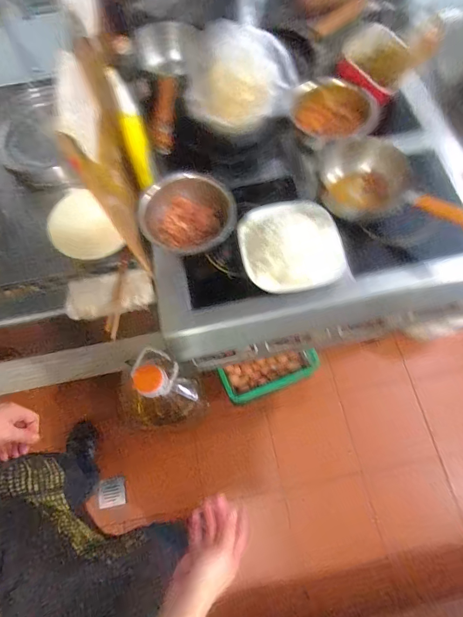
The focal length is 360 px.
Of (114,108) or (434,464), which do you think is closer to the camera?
(114,108)

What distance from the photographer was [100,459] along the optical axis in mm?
1526

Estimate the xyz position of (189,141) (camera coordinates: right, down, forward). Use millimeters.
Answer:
(-95, -378, 819)

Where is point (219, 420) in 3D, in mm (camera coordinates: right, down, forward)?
(-50, 489, 1573)

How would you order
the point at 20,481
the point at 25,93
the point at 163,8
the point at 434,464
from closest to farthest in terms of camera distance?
1. the point at 20,481
2. the point at 163,8
3. the point at 25,93
4. the point at 434,464

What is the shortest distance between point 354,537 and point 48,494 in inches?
43.01

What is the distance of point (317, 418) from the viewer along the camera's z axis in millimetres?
1527

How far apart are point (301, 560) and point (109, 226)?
130.4 cm

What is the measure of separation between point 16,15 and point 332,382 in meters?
1.626

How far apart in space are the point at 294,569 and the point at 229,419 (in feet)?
1.907

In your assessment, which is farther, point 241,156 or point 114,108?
point 241,156

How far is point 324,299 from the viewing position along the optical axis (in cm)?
79.9

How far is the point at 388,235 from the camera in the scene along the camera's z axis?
2.810 feet

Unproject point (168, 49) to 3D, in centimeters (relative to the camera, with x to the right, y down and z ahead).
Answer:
(-17.3, -71.2, 99.5)

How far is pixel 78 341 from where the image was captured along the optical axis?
1098 millimetres

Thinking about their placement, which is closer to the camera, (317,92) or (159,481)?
(317,92)

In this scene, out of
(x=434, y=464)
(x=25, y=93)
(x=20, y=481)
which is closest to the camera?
(x=20, y=481)

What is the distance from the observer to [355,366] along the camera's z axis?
5.183 feet

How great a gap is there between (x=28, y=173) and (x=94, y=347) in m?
0.530

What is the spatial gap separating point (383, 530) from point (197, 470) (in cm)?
75.8

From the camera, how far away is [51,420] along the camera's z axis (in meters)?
1.500

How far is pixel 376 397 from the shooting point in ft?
5.103

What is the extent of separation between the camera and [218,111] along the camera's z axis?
2.497ft
